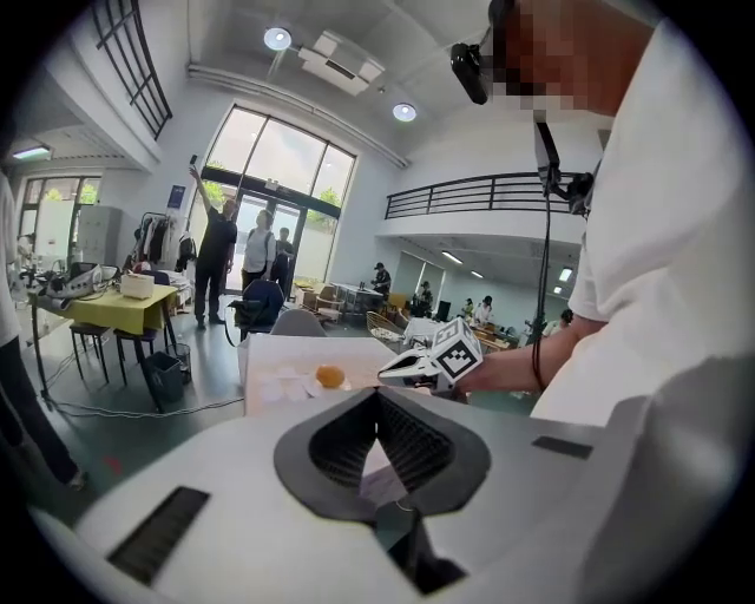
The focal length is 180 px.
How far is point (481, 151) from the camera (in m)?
2.839
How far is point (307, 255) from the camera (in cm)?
438.3
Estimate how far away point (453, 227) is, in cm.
335.0
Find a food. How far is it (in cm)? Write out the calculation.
Pixel: (329, 376)
Opposite edges: (315, 376), (345, 376)
Span in pixels = 345 - 315 = 30 px
Real span ≈ 9.4 cm
Depth = focal length × real span / span in pixels = 180 × 9.4 / 30 = 56.4 cm
